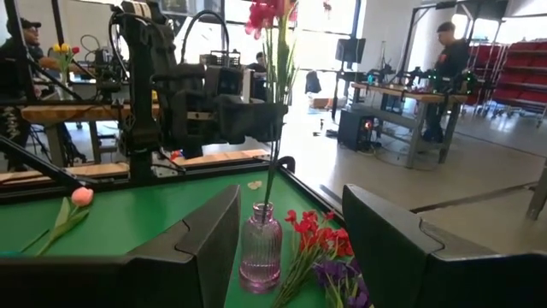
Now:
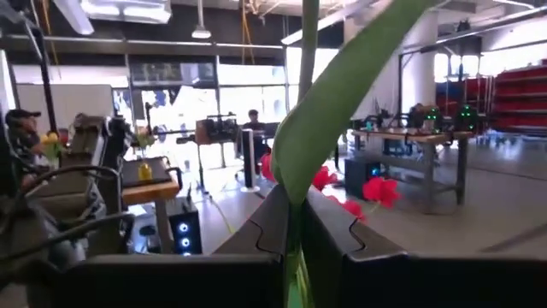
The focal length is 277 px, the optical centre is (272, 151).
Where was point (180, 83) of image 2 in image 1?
[185, 15]
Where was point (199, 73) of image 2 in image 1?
[205, 6]
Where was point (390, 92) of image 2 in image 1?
[399, 49]
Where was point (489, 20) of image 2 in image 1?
out of view
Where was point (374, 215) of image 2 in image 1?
[361, 164]
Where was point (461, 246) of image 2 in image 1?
[432, 197]
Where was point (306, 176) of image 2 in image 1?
moved
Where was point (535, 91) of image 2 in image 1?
[544, 66]
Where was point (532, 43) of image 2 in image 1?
out of view
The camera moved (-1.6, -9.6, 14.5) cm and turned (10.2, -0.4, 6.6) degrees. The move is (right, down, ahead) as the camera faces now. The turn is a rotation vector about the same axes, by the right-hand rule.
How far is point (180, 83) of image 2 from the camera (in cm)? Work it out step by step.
In image 1: (185, 15)
Lens distortion: small
Corrected for the turn = (185, 15) rotated by (-10.2, 0.4, -6.6) degrees = (181, 82)
Parallax in x = 181 − 180 = 1 px, too small to triangulate
Depth by eye ≈ 447.8 cm
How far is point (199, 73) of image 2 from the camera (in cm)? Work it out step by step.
In image 1: (205, 6)
Lens distortion: small
Corrected for the turn = (205, 6) rotated by (-10.2, 0.4, -6.6) degrees = (199, 72)
Parallax in y = 72 − 73 = -1 px, too small to triangulate
Depth by eye ≈ 455.5 cm
